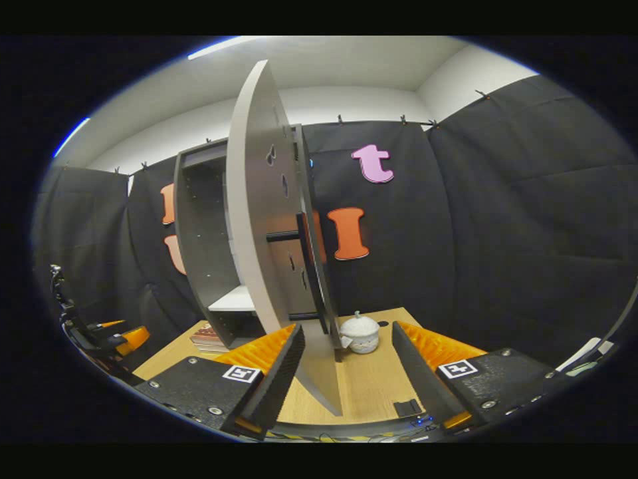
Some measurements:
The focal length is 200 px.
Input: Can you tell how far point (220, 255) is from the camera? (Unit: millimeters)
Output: Around 756 mm.
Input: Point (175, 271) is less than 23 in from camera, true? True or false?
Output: False.
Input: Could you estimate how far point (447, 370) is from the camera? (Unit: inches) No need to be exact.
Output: Around 2 in.
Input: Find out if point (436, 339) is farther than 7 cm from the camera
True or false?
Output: True.
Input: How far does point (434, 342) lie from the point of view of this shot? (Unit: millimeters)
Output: Around 92 mm.
